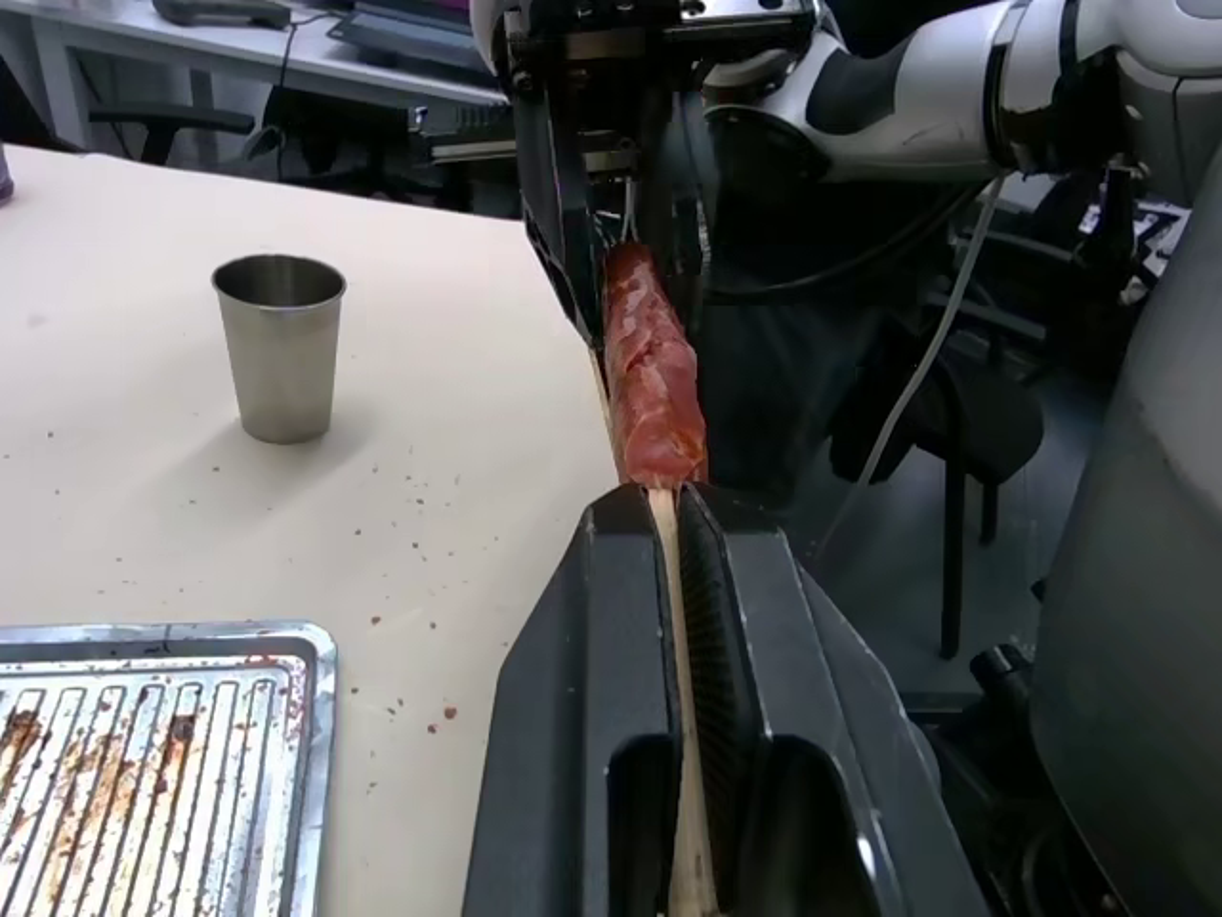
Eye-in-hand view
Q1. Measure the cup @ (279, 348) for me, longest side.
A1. Approximately 0.098 metres.

